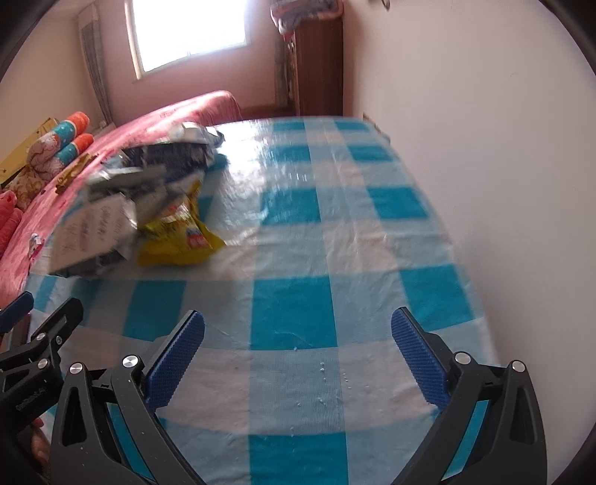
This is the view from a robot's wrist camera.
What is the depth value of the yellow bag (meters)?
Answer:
0.161
